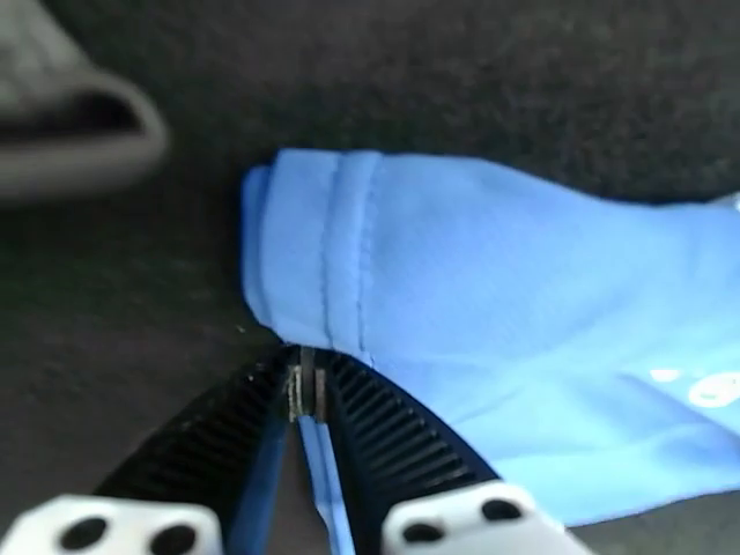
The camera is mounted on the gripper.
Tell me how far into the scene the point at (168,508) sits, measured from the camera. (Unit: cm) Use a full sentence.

From where the picture was taken, the point at (168,508) is about 7.3 cm away.

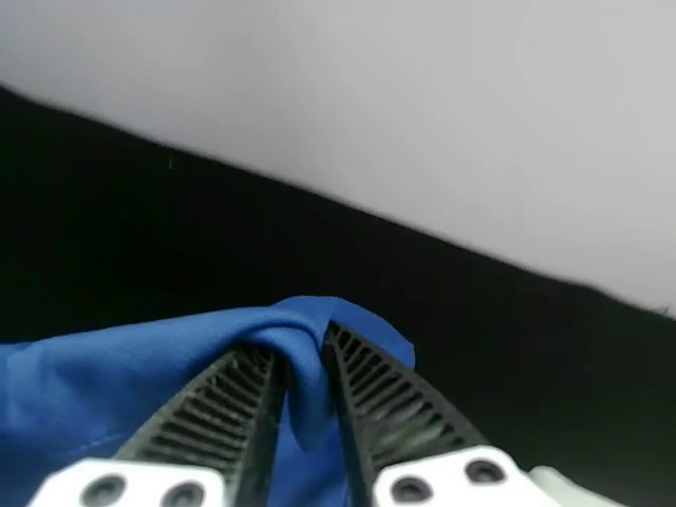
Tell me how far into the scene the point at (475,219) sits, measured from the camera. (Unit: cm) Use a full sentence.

From where the picture was taken, the point at (475,219) is about 33.0 cm away.

